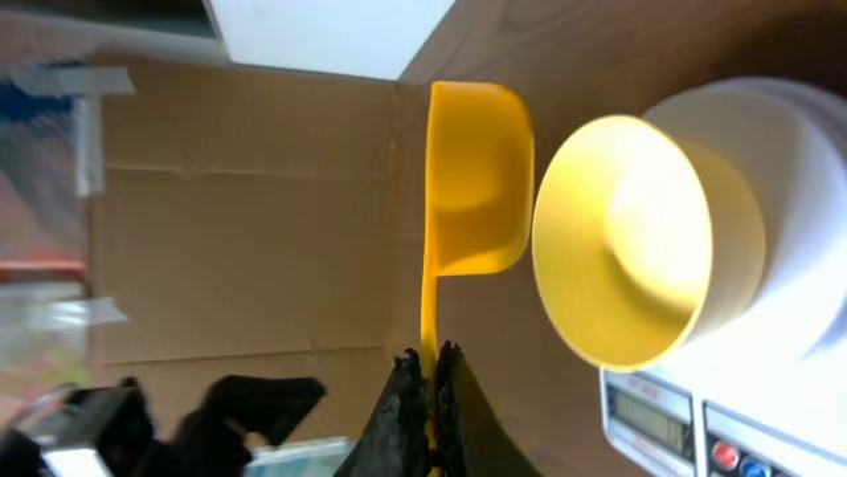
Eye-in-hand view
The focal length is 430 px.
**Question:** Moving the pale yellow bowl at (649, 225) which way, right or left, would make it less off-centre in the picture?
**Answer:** left

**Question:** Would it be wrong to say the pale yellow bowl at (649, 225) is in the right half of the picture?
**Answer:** no

